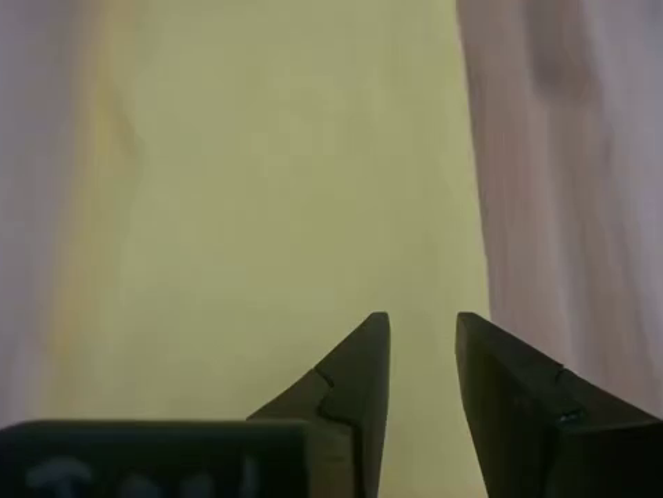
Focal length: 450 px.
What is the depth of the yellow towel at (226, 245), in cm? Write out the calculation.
Real span ≈ 14.9 cm
Edges: (63, 243), (481, 249)
Apparent span = √((481 − 63)² + (249 − 243)²) = 418 px
Depth = focal length × real span ÷ apparent span = 450 × 14.9 ÷ 418 = 16.0 cm
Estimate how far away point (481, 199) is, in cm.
18.5
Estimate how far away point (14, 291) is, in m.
0.14
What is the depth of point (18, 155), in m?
0.15
